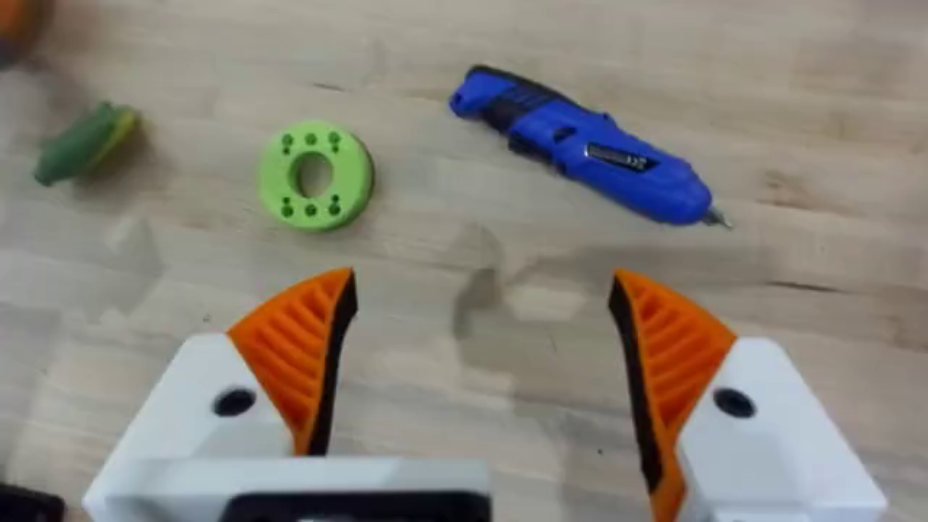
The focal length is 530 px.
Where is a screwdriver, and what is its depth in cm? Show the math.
Location: (589, 142)
Edges: (461, 83), (721, 214)
Span in pixels = √((721 − 461)² + (214 − 83)²) = 291 px
Actual span ≈ 22.3 cm
Depth = focal length × actual span / span in pixels = 530 × 22.3 / 291 = 40.6 cm
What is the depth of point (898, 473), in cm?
39.4
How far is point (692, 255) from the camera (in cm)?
41.5
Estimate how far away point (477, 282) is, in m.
0.430
